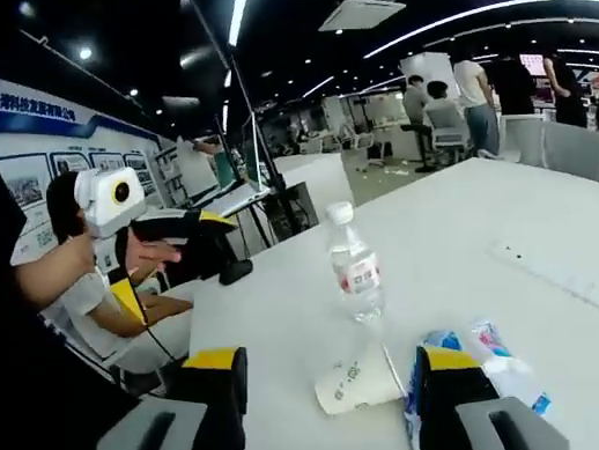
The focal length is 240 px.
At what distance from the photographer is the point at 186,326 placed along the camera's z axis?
834mm

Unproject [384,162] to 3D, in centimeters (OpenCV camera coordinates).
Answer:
(155.6, -118.4, 426.4)

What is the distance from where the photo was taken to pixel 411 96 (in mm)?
2618

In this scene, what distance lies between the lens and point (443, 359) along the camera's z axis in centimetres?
7.0

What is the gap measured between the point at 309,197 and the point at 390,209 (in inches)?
54.25

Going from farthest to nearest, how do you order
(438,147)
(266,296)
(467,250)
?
(438,147) → (266,296) → (467,250)

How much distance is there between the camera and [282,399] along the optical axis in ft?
0.852

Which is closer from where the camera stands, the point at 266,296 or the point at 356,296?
the point at 356,296

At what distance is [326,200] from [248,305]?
168.1 cm

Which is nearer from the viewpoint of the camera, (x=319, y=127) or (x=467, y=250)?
(x=467, y=250)

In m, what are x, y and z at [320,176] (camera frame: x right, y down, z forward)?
(0.176, -0.410, 2.031)

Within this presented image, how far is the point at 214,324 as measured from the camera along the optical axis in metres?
0.463

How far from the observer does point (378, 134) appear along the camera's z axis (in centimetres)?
417.1

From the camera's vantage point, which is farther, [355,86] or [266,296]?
[355,86]

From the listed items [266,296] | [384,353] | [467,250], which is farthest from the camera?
[266,296]

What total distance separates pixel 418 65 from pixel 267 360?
4.978m

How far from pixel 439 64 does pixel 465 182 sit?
4272 mm

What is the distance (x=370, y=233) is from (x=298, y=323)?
0.306 m

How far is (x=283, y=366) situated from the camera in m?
0.313

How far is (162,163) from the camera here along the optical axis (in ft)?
14.049

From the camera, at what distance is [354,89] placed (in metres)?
4.939

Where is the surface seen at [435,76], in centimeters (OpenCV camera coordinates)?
(232.8, -273.4, 330.8)

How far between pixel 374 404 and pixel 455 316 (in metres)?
0.176
